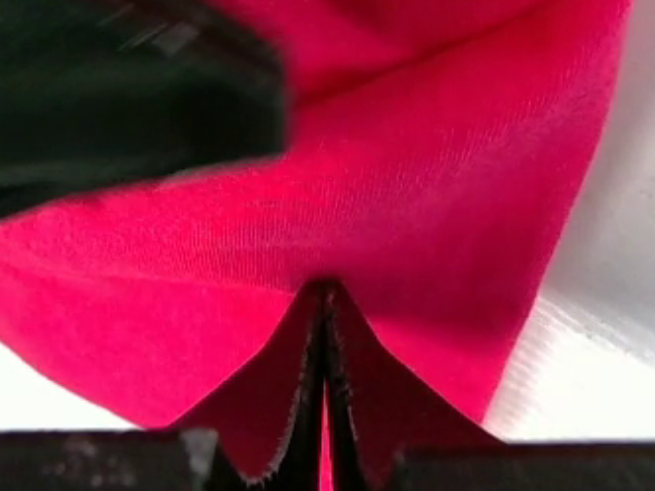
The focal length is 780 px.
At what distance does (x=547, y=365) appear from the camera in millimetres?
159

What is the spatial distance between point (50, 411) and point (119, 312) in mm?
164

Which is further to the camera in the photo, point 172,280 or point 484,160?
point 172,280

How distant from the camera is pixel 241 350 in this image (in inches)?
6.36

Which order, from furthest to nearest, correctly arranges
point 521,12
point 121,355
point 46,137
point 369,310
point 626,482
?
point 121,355
point 369,310
point 521,12
point 46,137
point 626,482

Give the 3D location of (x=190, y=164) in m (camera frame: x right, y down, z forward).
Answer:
(-0.016, -0.009, 0.088)

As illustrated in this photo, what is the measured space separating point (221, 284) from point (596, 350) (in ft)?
0.238

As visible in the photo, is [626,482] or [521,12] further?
[521,12]

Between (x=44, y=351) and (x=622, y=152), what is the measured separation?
0.486ft

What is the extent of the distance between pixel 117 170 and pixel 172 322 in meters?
0.088

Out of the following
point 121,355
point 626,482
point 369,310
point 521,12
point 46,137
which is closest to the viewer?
point 626,482

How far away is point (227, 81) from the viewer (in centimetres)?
8.1

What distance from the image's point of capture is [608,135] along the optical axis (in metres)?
0.122

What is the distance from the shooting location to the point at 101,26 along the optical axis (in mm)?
70

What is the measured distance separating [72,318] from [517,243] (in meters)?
0.108

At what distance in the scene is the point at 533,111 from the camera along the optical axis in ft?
0.355

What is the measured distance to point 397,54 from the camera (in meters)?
0.116

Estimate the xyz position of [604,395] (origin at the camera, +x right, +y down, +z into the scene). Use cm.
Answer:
(5.5, 2.9, 15.5)

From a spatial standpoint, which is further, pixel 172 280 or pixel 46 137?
pixel 172 280

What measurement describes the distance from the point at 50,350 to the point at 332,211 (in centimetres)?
10.7

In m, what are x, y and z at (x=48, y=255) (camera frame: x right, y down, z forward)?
(-0.055, 0.002, 0.153)

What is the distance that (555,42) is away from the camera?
104 millimetres

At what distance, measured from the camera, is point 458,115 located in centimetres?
11.1
